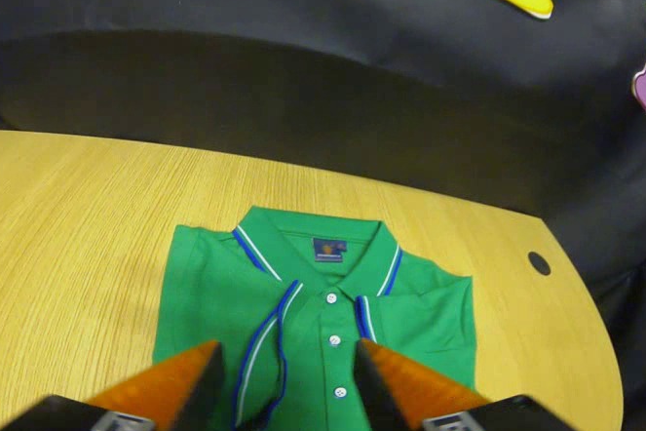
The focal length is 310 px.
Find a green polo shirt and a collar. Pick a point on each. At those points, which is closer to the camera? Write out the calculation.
Green polo shirt: pixel (296, 284), depth ≈ 25.4 cm
Collar: pixel (262, 225), depth ≈ 29.6 cm
Compare the depths: 25.4 < 29.6
Closer to the camera: green polo shirt
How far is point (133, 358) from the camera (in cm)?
17.7
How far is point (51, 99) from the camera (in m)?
0.284
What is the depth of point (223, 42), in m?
0.253
